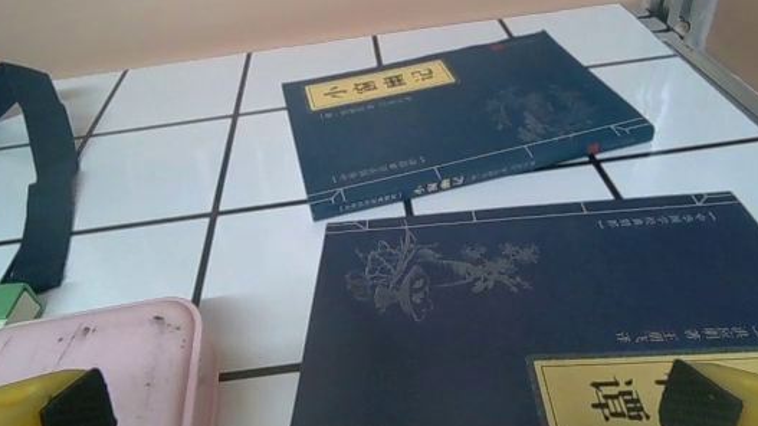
To reach the pink case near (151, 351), the hand has to go left.
The bag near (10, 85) is positioned to the gripper's left.
The pink case lies ahead of the gripper tips, along the gripper axis, by 0.080 metres.
